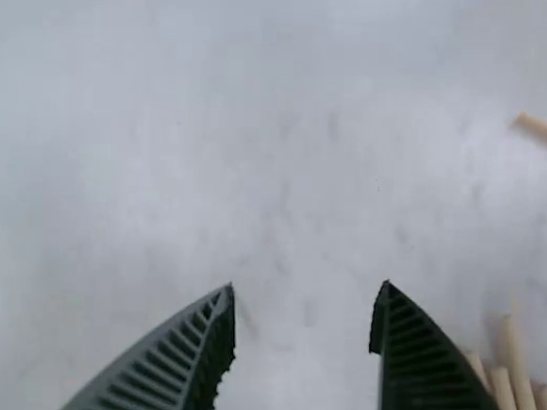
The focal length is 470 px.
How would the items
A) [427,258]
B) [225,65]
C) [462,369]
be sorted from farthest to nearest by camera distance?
[225,65] → [427,258] → [462,369]

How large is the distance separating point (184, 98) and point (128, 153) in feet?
0.12

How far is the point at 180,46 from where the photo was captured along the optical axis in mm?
235

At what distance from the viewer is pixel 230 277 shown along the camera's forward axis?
0.19 metres

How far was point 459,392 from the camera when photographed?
88 mm

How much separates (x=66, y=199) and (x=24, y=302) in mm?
48

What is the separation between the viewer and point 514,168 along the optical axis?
19.2cm

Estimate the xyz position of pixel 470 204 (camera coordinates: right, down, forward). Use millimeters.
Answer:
(77, 0, 189)

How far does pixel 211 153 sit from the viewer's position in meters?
0.21

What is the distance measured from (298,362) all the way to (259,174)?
7.9cm

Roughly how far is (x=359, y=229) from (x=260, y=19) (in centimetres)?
11.8

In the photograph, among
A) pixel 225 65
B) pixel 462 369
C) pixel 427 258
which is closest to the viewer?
pixel 462 369

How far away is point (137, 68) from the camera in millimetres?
234

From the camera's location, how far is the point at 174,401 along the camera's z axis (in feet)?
0.28

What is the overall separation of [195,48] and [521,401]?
202 millimetres

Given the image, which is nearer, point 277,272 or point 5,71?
point 277,272

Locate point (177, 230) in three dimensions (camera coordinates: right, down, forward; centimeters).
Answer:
(-4.1, 1.1, 20.0)

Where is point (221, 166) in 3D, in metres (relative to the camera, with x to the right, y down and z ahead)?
(-0.023, -0.017, 0.208)

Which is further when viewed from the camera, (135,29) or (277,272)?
(135,29)

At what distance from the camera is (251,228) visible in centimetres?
19.6

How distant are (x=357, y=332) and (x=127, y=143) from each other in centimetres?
13.2

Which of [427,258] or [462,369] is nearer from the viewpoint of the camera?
[462,369]

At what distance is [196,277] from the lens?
0.627 ft
